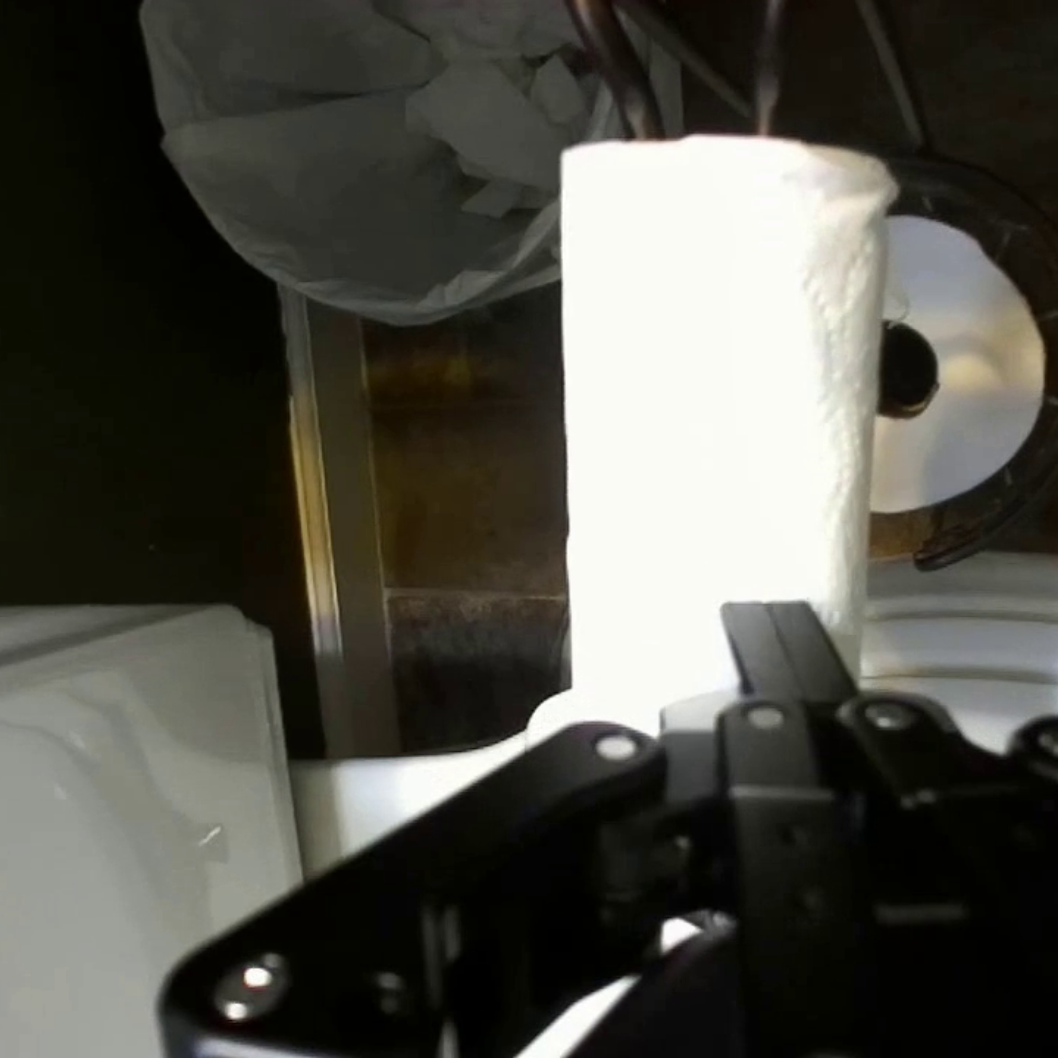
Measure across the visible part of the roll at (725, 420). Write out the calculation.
Actual size ≈ 5.1 cm
Endpoints: (565, 420), (873, 420)
Size in the image = 873 - 565 = 308 px
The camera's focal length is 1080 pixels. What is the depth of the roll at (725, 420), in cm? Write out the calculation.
Depth = focal length · actual size / size in the image = 1080 · 5.1 / 308 = 17.9 cm
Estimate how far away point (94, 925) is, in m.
0.419
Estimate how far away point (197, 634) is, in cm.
46.8
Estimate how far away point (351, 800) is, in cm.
53.1
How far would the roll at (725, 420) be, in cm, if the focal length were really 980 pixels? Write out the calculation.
Depth = focal length · actual size / size in the image = 980 · 5.1 / 308 = 16.2 cm
